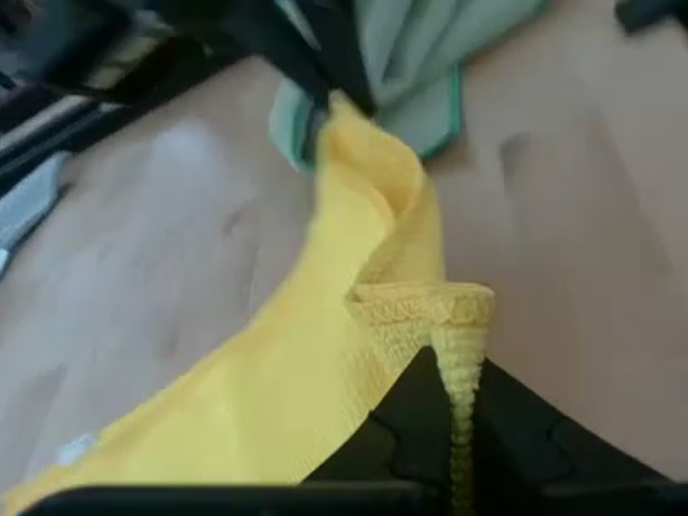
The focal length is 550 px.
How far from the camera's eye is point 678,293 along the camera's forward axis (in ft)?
0.546

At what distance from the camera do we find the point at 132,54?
0.753 feet

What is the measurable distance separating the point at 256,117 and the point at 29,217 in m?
0.250

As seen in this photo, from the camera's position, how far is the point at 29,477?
297 millimetres

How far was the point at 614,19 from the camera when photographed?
0.265 meters

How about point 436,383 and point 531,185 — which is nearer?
point 436,383

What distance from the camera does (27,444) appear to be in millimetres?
321

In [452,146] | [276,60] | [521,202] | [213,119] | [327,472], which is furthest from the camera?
[213,119]

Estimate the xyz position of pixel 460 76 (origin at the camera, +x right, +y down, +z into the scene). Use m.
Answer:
(0.066, -0.101, 0.305)

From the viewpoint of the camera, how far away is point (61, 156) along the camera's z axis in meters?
0.539

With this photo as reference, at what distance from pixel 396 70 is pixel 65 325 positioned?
27.3 centimetres

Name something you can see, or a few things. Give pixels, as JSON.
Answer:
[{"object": "yellow towel", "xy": [438, 315]}]

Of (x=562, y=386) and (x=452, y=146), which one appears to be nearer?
(x=562, y=386)

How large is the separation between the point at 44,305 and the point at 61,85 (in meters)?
0.244

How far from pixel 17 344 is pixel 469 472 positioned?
40.5 centimetres

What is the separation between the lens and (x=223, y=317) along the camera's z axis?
0.291m

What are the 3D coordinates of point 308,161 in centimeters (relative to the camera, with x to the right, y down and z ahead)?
(-1.9, -5.4, 31.6)

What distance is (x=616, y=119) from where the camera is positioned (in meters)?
0.225
